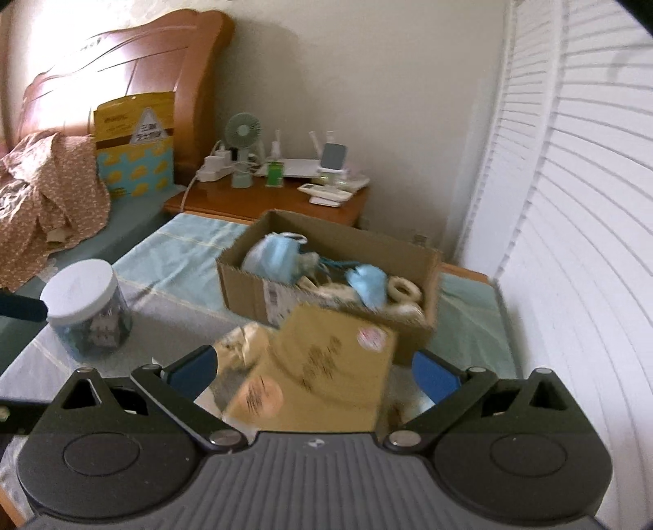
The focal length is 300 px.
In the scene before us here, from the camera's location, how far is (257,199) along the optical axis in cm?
74.9

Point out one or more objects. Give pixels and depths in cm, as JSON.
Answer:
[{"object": "small green fan", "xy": [243, 135], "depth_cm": 74.6}]

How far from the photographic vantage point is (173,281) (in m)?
0.377

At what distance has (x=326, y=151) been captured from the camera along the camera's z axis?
0.734m

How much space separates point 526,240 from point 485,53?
2.190 feet

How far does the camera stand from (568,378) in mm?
207

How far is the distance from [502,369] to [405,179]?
752 millimetres

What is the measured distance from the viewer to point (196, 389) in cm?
10.5

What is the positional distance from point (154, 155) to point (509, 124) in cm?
96.8

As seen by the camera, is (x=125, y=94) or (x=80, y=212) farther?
(x=125, y=94)

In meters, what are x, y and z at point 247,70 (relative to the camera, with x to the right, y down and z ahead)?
(-0.232, -0.700, 0.826)

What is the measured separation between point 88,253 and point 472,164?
1.064 meters

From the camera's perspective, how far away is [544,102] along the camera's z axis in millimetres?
304

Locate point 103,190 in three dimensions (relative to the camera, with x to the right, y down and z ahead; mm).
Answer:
(-597, -252, 679)

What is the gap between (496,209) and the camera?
2.005 ft

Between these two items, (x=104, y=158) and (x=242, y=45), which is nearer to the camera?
(x=104, y=158)

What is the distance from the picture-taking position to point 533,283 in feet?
1.089
